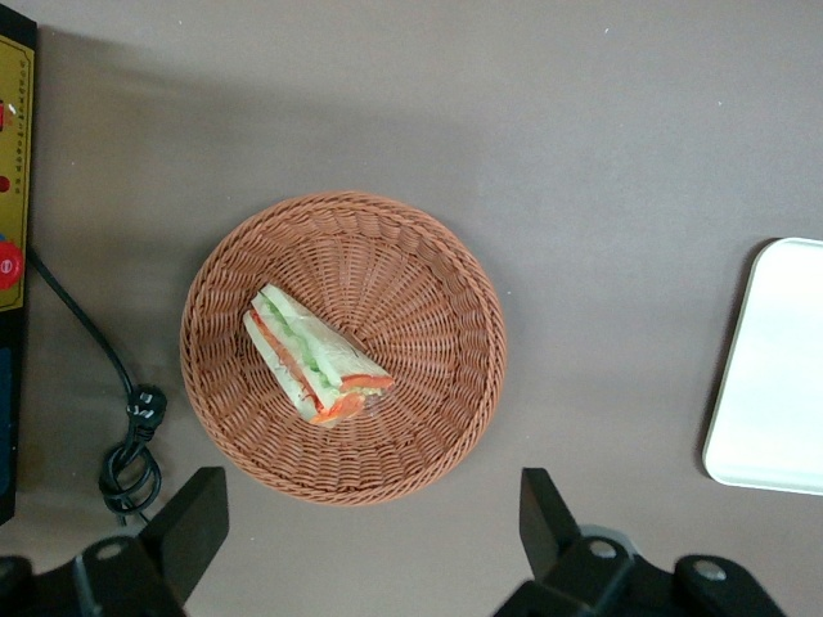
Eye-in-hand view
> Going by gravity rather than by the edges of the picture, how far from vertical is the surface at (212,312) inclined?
Approx. 31°
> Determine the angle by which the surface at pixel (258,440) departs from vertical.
Approx. 32°
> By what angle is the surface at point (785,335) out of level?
Approx. 1°
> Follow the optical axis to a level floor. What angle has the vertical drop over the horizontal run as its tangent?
Approx. 80°
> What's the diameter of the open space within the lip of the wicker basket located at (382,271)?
Approx. 273mm
